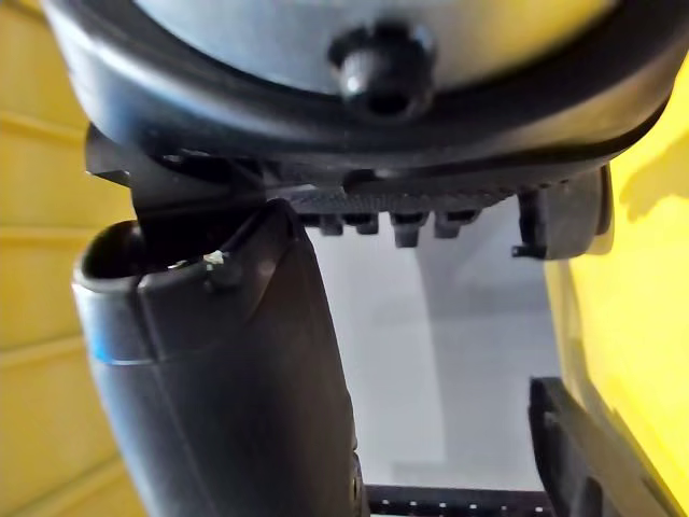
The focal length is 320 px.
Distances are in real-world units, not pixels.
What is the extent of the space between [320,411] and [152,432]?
0.109 feet

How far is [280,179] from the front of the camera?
2.74 inches

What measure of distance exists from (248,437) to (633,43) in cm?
9.4

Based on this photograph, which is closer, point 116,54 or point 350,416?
point 116,54

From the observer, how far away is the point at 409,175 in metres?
0.066

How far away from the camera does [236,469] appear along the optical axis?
63mm

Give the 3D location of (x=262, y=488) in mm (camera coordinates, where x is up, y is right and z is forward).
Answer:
(-45, -18, 64)

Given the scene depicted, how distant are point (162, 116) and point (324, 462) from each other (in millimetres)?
77

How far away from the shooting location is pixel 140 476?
0.211 ft

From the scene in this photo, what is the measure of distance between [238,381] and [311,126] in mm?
47

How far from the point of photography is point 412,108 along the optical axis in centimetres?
5.0

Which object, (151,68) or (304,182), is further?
(304,182)

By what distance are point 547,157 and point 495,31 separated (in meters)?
0.026

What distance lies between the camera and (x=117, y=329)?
0.057 m

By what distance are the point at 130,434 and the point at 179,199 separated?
4.6cm

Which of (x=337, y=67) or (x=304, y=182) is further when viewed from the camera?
(x=304, y=182)

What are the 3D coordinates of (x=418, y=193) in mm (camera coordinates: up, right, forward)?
(16, 15, 74)

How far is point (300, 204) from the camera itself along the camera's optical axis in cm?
8.5

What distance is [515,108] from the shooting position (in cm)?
5.4

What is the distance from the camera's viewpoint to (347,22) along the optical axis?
0.143 feet

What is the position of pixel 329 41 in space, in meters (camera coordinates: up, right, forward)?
(0.031, -0.003, 0.046)
